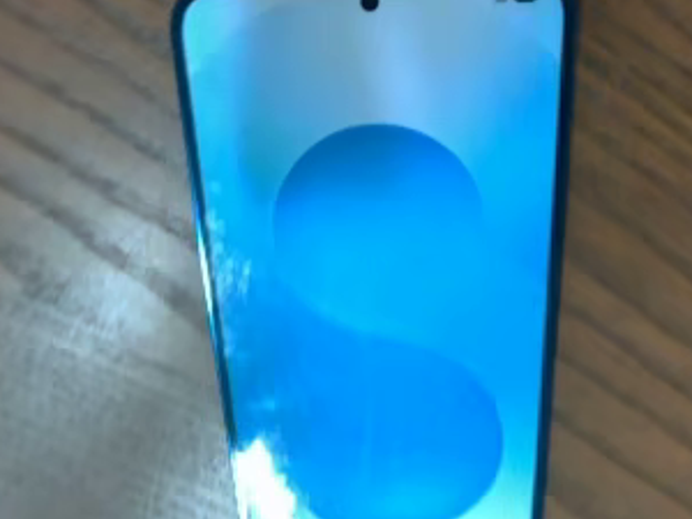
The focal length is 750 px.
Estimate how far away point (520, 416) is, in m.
0.176
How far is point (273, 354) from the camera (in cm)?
17.0
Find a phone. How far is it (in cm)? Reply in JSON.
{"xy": [377, 81], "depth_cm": 14.5}
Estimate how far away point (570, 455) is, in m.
0.192
